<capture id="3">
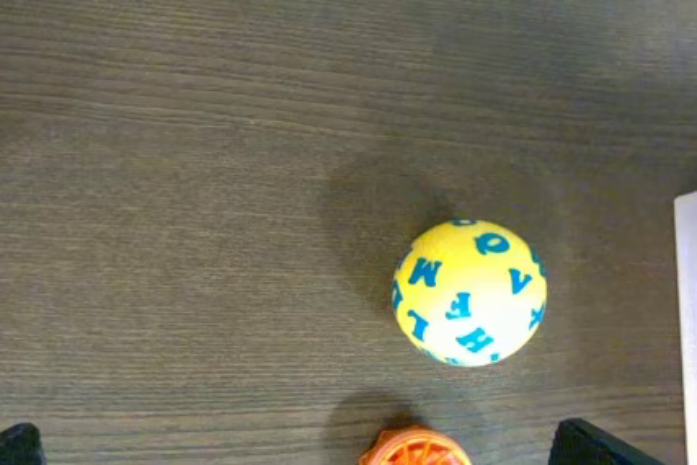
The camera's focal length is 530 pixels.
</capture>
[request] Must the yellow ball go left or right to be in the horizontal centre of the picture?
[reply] left
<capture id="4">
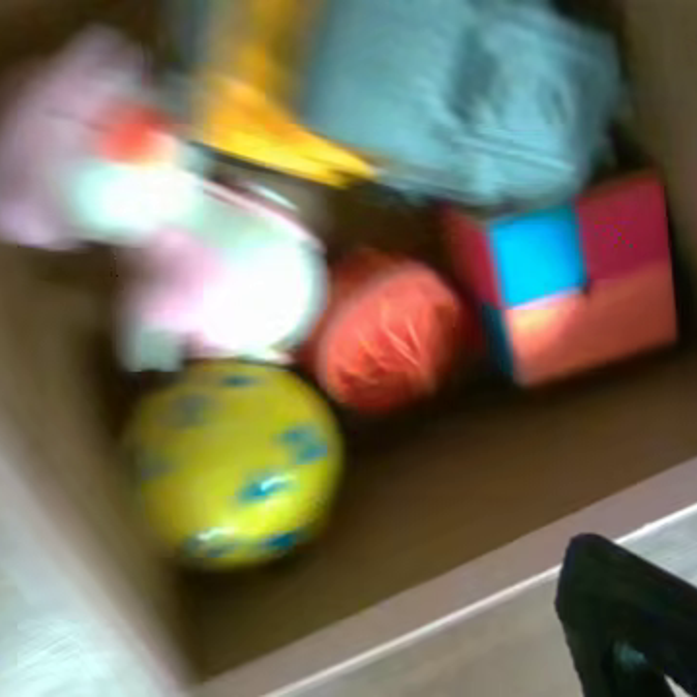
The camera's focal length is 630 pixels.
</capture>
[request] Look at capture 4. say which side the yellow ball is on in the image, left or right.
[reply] left
